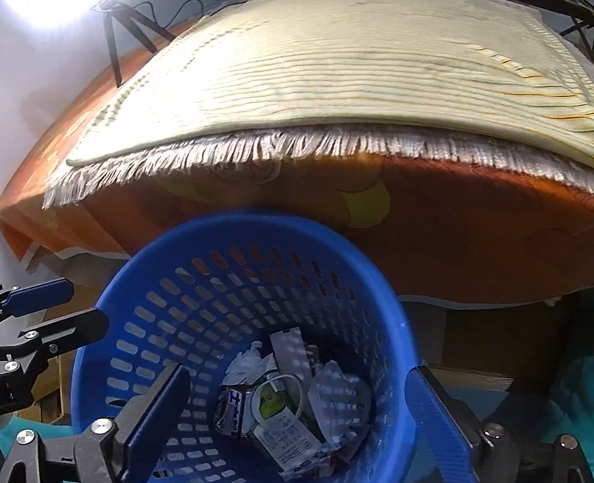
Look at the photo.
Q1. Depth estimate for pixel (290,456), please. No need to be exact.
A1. The camera is 27 centimetres from pixel (290,456).

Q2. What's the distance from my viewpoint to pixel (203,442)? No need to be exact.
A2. I'd estimate 27 centimetres.

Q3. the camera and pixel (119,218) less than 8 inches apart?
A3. No.

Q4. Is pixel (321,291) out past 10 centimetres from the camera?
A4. Yes.

